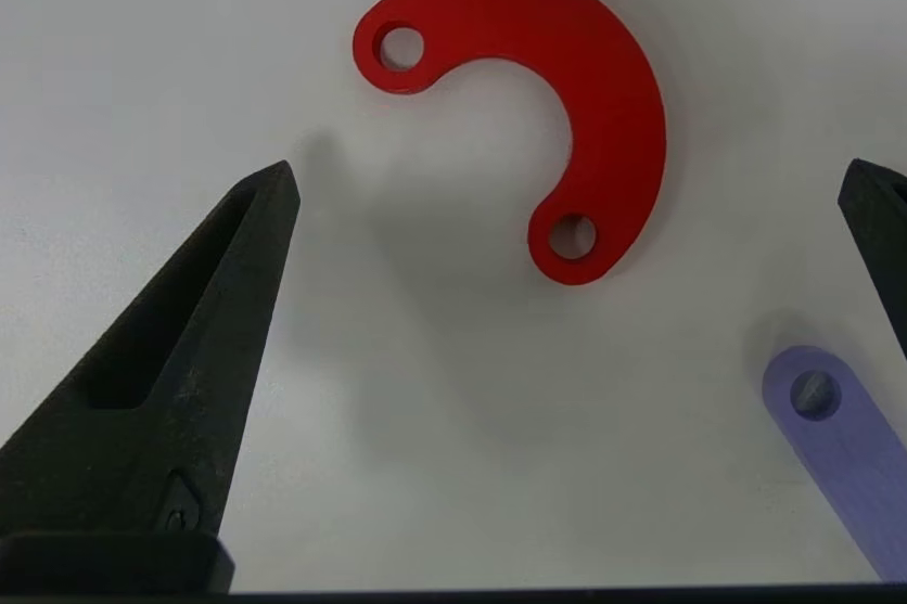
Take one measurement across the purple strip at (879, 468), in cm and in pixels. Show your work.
Real span ≈ 1.9 cm
Edge pixels: (830, 503), (906, 450)
Apparent span = √((906 - 830)² + (503 - 450)²) = 93 px
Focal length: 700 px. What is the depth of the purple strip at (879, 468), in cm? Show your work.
Depth = focal length × real span / apparent span = 700 × 1.9 / 93 = 14.3 cm
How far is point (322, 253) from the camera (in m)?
0.14
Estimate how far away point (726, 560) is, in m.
0.14
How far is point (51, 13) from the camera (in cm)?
14.6
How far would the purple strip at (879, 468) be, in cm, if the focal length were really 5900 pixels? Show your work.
Depth = focal length × real span / apparent span = 5900 × 1.9 / 93 = 120.5 cm
